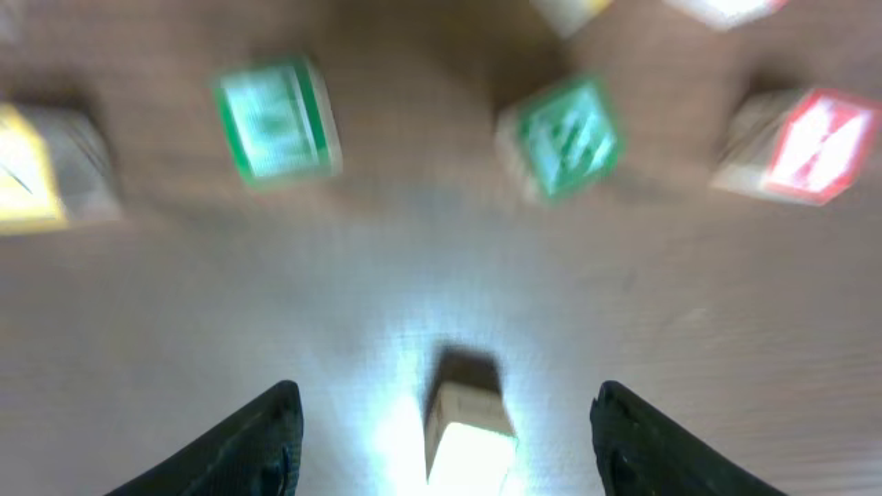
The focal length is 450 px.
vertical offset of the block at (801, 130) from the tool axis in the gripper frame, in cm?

Go 4.1 cm up.

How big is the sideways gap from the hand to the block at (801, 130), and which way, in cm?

Something like 12.8 cm right.

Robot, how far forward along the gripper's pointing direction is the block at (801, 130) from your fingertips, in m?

0.090 m in the pointing direction.

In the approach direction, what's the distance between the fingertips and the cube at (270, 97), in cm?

Close to 7.6 cm.

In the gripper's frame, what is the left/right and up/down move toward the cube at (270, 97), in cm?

Go 5.4 cm left and 5.3 cm up.

